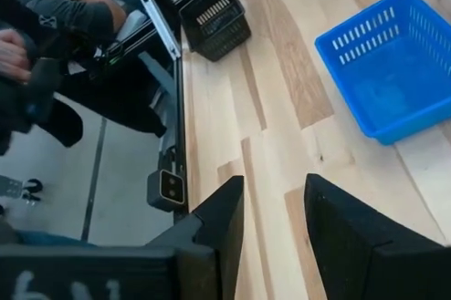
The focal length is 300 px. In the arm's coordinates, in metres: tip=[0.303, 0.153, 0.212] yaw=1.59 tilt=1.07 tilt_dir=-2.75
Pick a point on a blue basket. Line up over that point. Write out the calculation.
Blue basket: pixel (410, 71)
Where the gripper would land: (394, 274)
Error right in the image ≈ 0.074 m
Error up in the image ≈ 0.206 m
Image right, in the arm's axes = (cos(yaw), sin(yaw)) = (cos(1.59), sin(1.59)) = (-0.019, 1.000)
Image up, in the arm's axes = (-sin(yaw), cos(yaw)) = (-1.000, -0.019)
Move = error right × image right + error up × image up = 0.074 × (-0.019, 1.000) + 0.206 × (-1.000, -0.019) = (-0.207, 0.070) m
Goal = tip + move = (0.303, 0.153) + (-0.207, 0.070) = (0.096, 0.223) m
Length of the move = √((-0.207)² + 0.070²) = 0.219 m
Lined up to begin with (within 0.02 m)? 0.219 ≥ 0.02, so no
